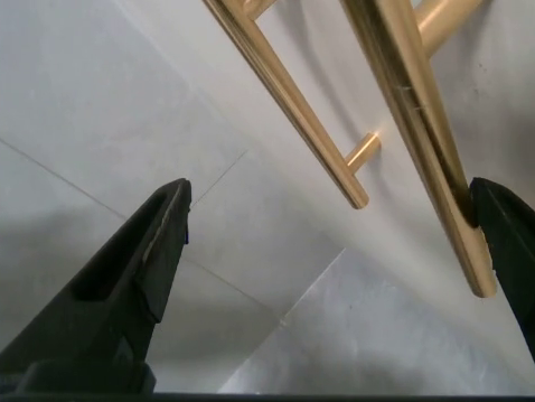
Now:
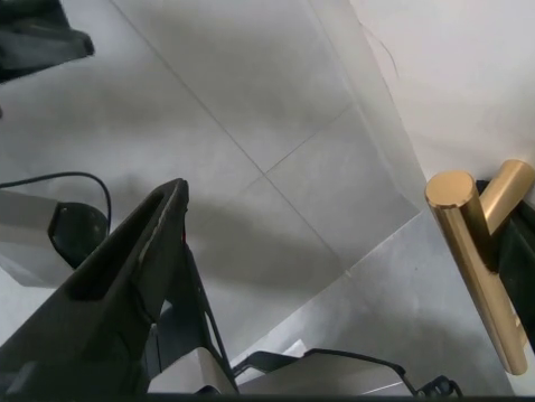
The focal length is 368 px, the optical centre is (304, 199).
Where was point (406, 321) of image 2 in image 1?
[346, 368]
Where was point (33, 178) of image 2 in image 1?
out of view
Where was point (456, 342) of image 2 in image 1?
[397, 382]
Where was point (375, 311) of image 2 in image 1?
[314, 362]
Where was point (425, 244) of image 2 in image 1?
[354, 279]
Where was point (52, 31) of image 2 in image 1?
moved
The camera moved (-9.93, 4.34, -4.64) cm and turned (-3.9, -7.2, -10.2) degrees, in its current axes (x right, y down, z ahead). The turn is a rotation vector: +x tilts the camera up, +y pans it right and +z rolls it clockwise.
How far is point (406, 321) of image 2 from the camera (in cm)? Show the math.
Same point in image 1: (346, 368)
Lens distortion: small
Corrected for the turn = (346, 368) rotated by (3.9, 7.2, 10.2) degrees = (363, 350)
Parallax in x = 363 - 406 = -43 px
Pixels from centre = 363 - 304 = 59 px
Depth = (focal length × move right - pixels from centre × move ahead) / parallax = (368 × (-9.93) - 59 × (-4.64)) / (-43) = (-3654.24 - (-273.76)) / (-43) = -3380.48 / (-43) = 78.6 cm
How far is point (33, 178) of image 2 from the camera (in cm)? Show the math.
Same point in image 1: out of view, so can't triangulate
Depth ≈ 62.8 cm
